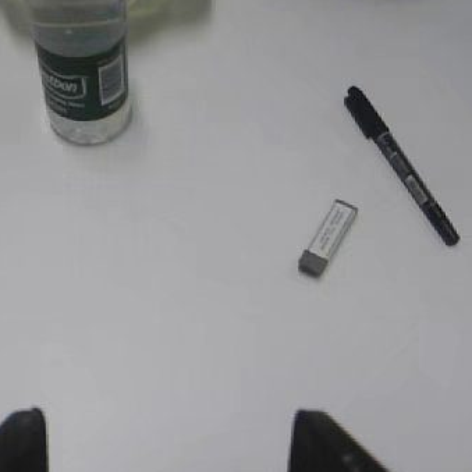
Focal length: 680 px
If this photo were mirrored horizontally, on which side of the eraser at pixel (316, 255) would the gripper appear, right or left?
A) right B) left
A
Suppose the gripper grabbed at its current spot and missed the eraser; from the camera's view, was the eraser to the left or right of the miss?
A) left B) right
B
